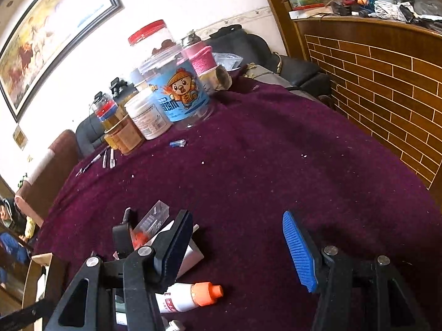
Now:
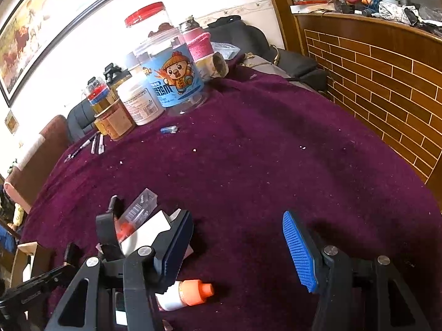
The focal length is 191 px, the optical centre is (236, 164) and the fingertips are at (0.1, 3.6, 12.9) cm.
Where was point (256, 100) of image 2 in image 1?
[259, 111]
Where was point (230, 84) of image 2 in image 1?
[234, 97]
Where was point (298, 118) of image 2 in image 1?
[298, 127]
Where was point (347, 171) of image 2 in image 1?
[346, 176]
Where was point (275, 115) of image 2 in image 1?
[276, 125]
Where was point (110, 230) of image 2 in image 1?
[126, 240]
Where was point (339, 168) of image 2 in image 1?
[338, 173]
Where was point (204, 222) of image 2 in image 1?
[212, 230]
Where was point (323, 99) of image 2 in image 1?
[322, 107]
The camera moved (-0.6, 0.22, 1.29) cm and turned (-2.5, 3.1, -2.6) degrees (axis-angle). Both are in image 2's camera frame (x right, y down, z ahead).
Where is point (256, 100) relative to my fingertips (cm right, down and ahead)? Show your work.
Same point in image 1: (259, 111)
Lens distortion: small
Corrected for the turn = (259, 111) rotated by (2.5, -3.1, 2.6) degrees = (251, 103)
Parallax in x = 251 - 256 = -5 px, too small to triangulate
Depth ≈ 27.1 cm
Right of the camera ≈ 2.9 cm
Down from the camera ≈ -9.4 cm
From the fingertips = (right, down, depth) - fingertips = (2.9, -9.4, 27.1) - (0.1, 3.6, 12.9) = (2.8, -13.0, 14.2) cm
Between the fingers? no
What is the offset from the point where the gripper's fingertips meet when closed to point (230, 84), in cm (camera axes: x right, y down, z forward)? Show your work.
Same point in image 1: (234, 97)
Lens distortion: small
Corrected for the turn = (234, 97) rotated by (2.5, -3.1, 2.6) degrees = (227, 87)
Parallax in x = 227 - 230 = -3 px, too small to triangulate
Depth ≈ 32.3 cm
Right of the camera ≈ -1.1 cm
Down from the camera ≈ -14.3 cm
From the fingertips = (right, down, depth) - fingertips = (-1.1, -14.3, 32.3) - (0.1, 3.6, 12.9) = (-1.2, -17.9, 19.4) cm
Between the fingers? no
